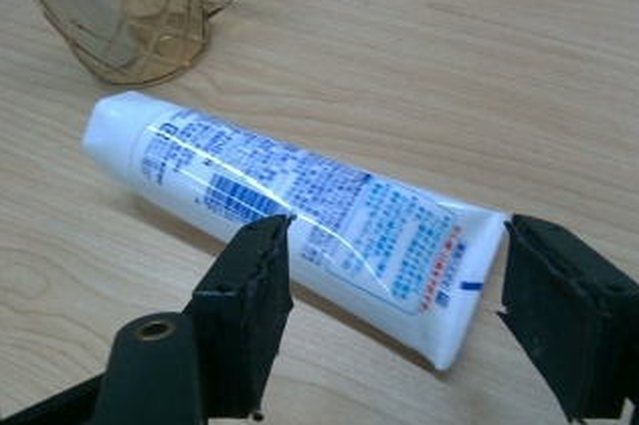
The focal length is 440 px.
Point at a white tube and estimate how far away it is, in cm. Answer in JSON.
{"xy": [393, 245], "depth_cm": 14.5}
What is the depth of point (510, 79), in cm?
21.2
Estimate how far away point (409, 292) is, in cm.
13.9
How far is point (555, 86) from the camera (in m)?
0.21
